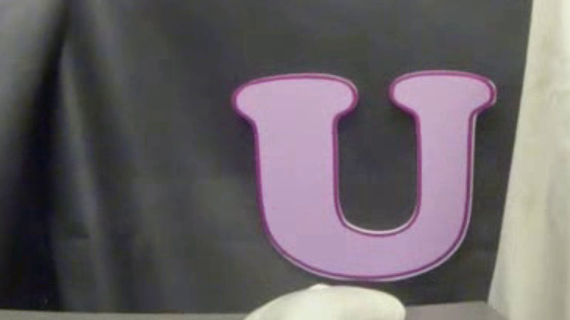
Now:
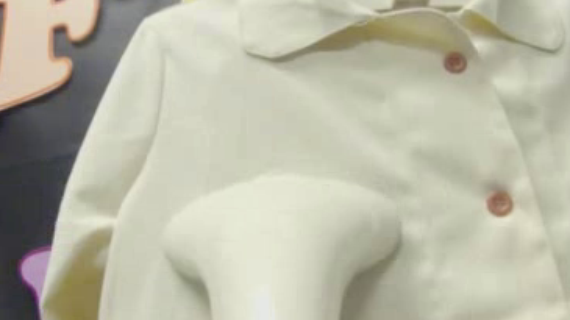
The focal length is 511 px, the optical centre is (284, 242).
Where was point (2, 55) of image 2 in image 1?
out of view
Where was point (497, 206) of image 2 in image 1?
out of view
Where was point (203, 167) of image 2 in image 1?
out of view
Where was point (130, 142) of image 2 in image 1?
out of view
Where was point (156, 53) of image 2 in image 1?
out of view
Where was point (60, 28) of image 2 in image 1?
out of view
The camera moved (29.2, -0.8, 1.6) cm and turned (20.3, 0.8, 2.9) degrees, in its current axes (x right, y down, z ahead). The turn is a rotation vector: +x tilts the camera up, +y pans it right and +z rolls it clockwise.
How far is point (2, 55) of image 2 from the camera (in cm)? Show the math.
In image 1: out of view, so can't triangulate
Estimated depth ≈ 67.8 cm
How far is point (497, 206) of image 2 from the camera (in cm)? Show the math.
In image 1: out of view, so can't triangulate
Estimated depth ≈ 25.2 cm
